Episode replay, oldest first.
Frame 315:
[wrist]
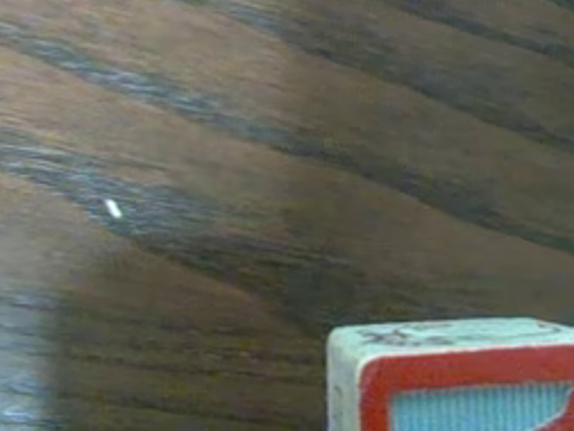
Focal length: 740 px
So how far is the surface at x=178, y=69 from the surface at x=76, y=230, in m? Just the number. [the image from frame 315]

0.025

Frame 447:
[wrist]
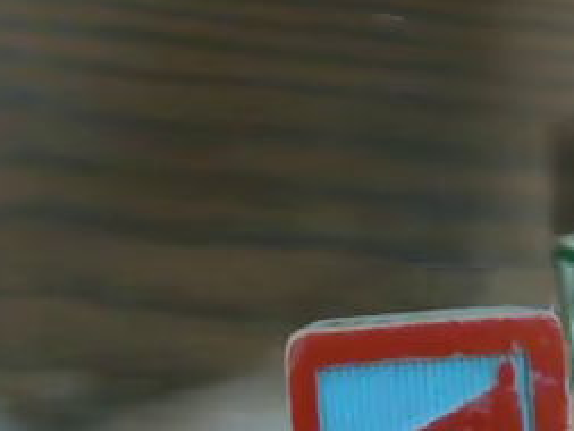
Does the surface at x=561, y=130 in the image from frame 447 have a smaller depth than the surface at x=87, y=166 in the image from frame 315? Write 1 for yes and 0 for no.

0

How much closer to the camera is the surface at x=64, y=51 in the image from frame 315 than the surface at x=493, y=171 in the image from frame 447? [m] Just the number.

0.020

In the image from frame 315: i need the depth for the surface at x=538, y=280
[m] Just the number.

0.103

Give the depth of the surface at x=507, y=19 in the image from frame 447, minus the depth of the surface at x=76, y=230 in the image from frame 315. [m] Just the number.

0.020

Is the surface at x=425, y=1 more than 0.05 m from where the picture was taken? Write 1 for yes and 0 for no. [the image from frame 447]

1

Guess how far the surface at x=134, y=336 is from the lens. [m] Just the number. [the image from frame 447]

0.120

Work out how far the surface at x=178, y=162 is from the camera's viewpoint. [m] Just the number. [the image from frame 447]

0.119

